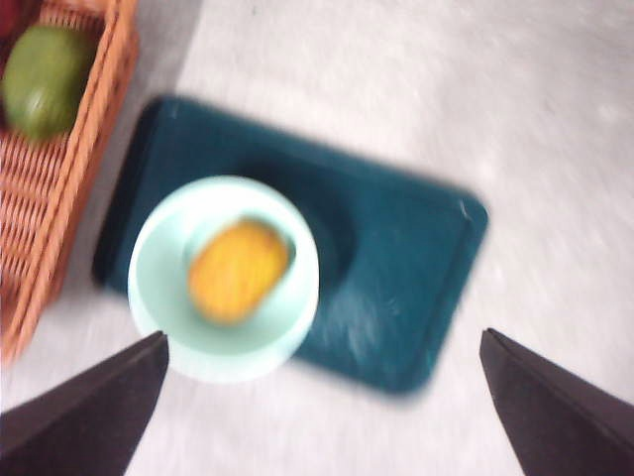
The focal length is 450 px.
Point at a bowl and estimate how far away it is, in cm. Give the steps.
Pixel: (210, 352)
Opposite edges: (128, 279), (318, 279)
Apparent size = 318 − 128 = 190 px
Physical size ≈ 12.0 cm
Distance = focal length × physical size ÷ apparent size = 450 × 12.0 ÷ 190 = 28.4 cm
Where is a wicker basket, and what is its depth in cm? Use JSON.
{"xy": [47, 178], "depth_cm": 33.7}
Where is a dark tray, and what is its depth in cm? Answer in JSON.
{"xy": [399, 237], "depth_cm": 31.9}
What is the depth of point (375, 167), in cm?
31.7
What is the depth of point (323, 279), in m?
0.326
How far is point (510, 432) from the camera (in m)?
0.107
